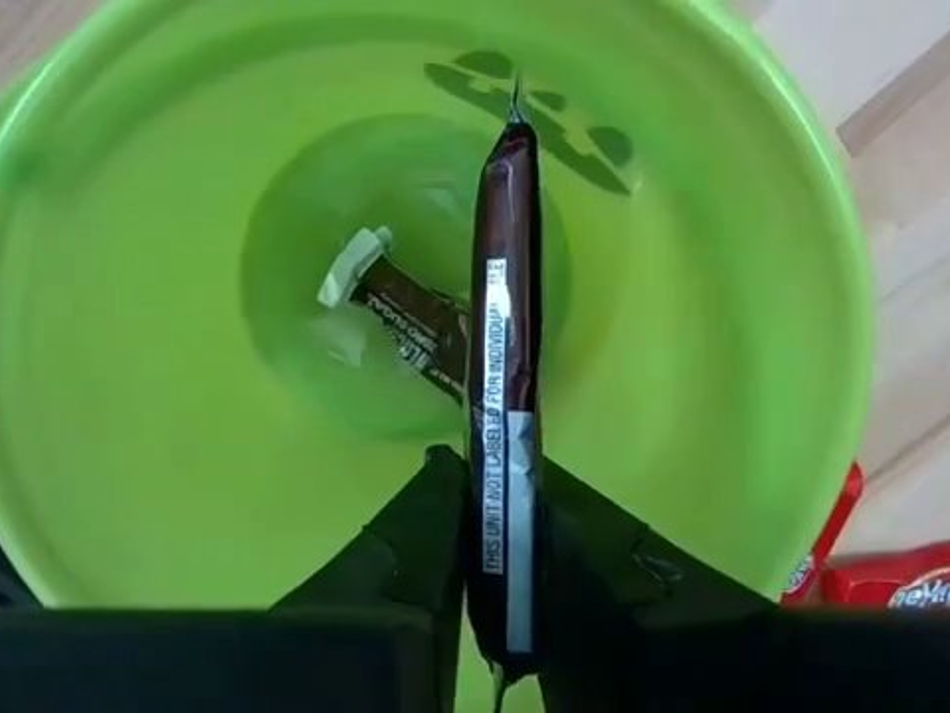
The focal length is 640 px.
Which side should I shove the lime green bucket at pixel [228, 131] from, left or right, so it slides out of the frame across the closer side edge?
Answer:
right
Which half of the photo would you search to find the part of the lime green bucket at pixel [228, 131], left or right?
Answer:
left
